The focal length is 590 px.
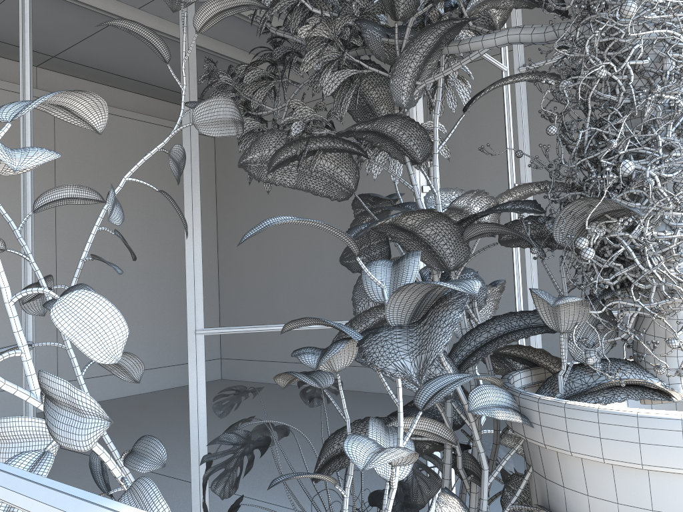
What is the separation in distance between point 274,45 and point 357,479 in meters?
3.14

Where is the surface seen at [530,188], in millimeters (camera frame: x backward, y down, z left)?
(-1529, -175, -489)

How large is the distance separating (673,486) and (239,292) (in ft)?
27.3

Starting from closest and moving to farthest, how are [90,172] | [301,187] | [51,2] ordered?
[301,187] → [51,2] → [90,172]

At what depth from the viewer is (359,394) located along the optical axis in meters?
7.25

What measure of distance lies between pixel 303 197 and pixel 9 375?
4148mm

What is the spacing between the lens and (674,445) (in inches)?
30.1

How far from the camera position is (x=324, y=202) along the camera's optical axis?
789cm

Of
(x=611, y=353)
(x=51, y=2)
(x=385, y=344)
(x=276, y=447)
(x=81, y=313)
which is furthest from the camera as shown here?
(x=51, y=2)

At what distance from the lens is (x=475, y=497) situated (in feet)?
3.92

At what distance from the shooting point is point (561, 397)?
100 cm

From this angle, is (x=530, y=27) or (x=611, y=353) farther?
(x=611, y=353)

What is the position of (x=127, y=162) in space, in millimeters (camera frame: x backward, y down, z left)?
(-8056, -1276, 2921)

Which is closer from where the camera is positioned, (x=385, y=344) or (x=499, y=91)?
(x=385, y=344)

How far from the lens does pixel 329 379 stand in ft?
3.38

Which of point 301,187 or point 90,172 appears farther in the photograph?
point 90,172

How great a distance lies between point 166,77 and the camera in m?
8.17

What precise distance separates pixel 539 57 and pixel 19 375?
672 centimetres

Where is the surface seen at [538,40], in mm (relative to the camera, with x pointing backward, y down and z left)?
(-1152, -420, -384)

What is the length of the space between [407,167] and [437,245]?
0.80 feet

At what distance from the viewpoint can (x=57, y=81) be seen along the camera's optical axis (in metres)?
7.84

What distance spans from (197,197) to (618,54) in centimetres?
131

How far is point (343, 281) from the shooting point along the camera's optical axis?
766 centimetres
